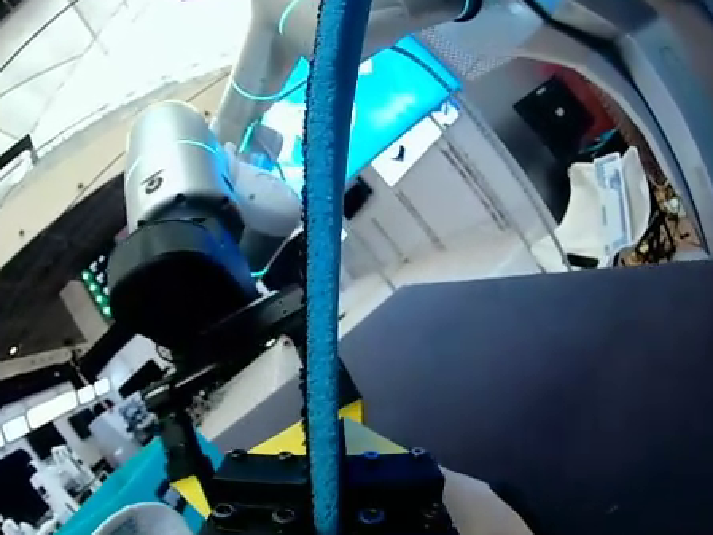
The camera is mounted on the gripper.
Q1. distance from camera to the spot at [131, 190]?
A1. 0.22 meters

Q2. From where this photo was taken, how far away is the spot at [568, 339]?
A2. 0.28 meters

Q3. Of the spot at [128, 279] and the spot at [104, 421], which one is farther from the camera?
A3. the spot at [104, 421]

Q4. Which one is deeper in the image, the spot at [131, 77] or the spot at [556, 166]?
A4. the spot at [131, 77]

